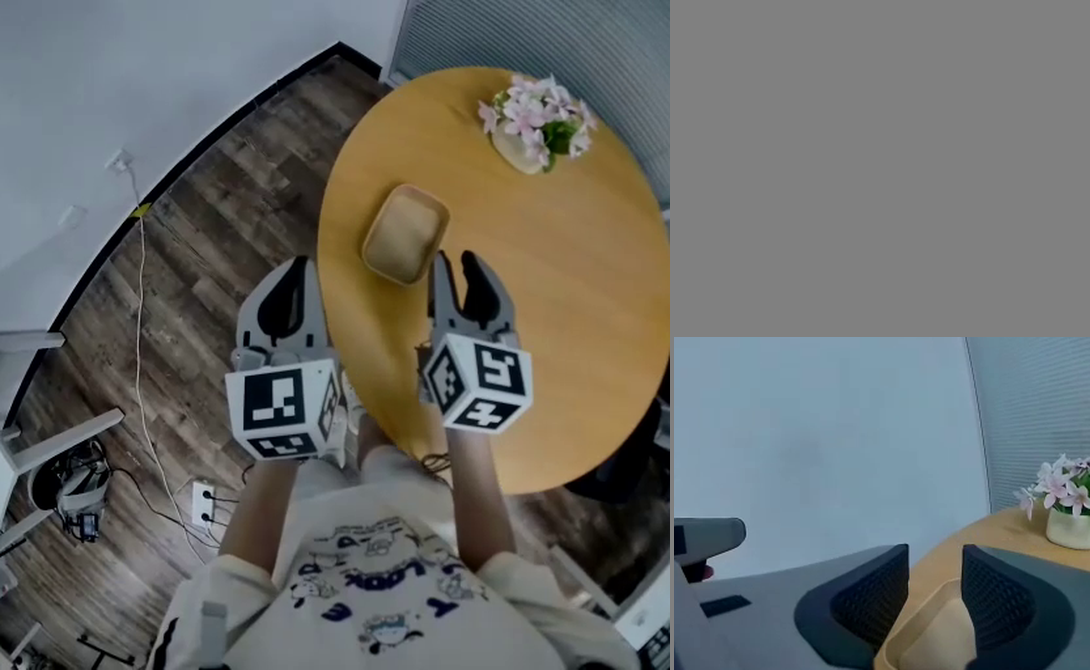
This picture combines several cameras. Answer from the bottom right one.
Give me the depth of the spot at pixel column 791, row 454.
around 34.8 inches
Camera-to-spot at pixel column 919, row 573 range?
around 16.1 inches
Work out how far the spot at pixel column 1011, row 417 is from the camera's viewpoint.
around 26.7 inches
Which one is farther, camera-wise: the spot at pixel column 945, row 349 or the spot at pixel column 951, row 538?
the spot at pixel column 945, row 349
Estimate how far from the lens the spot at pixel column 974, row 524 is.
around 19.9 inches
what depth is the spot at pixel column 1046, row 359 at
around 15.9 inches
